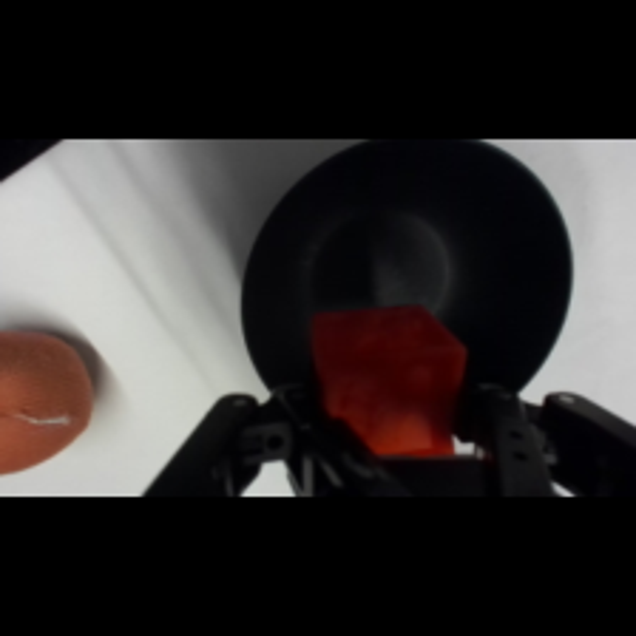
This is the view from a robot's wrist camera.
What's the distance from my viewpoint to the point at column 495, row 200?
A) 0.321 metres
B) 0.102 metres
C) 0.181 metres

C

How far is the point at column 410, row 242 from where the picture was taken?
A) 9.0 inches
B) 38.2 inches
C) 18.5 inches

A

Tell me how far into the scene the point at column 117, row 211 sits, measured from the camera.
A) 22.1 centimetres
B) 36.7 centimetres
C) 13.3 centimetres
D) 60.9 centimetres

A

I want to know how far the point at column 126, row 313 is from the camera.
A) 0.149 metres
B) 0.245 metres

B

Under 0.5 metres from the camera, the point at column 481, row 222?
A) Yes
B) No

A

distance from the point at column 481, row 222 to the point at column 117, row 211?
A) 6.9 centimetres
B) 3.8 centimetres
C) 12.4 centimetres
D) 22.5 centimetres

D

